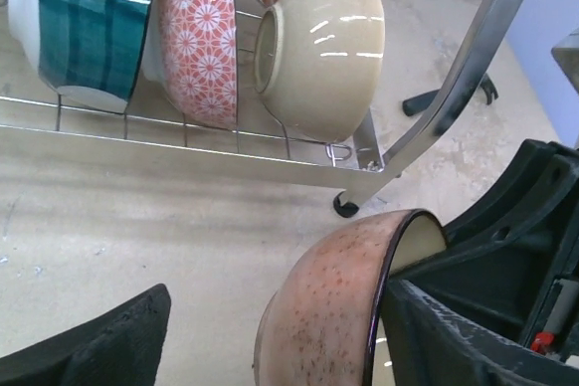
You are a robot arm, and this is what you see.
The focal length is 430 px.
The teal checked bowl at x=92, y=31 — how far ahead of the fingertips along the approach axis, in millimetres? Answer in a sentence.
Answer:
For the fingertips to be even with the teal checked bowl at x=92, y=31, the arm must advance 127 millimeters.
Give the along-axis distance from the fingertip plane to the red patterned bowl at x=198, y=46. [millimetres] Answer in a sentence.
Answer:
The forward distance from the fingertips along the approach axis to the red patterned bowl at x=198, y=46 is 146 millimeters.
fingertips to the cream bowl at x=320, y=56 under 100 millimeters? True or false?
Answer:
False
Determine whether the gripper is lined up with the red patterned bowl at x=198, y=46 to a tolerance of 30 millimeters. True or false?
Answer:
False
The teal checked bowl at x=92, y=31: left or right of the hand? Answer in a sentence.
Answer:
In the photo, the teal checked bowl at x=92, y=31 is found to the left of the gripper.
